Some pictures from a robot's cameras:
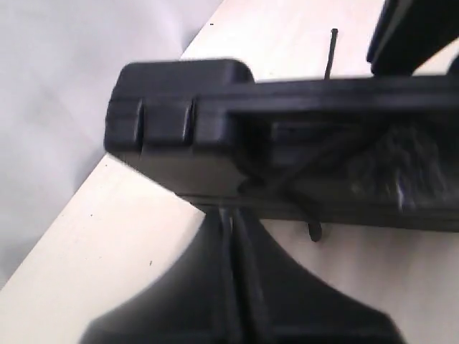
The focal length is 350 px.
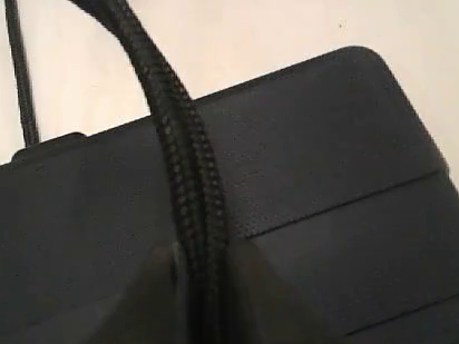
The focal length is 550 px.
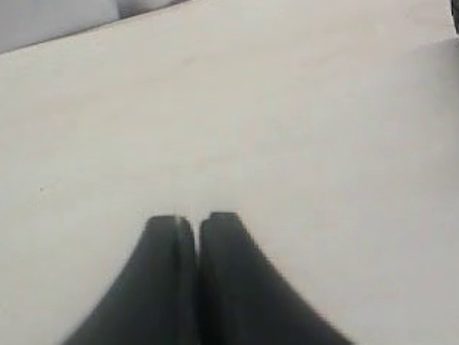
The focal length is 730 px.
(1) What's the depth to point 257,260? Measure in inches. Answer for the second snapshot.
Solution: 4.2 in.
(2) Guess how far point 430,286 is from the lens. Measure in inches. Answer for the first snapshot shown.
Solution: 11.9 in.
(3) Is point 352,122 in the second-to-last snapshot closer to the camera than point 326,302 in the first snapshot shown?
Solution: No.
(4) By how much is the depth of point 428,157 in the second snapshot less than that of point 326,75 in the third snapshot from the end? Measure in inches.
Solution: 12.2 in.
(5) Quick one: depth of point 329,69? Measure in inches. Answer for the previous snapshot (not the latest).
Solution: 8.2 in.
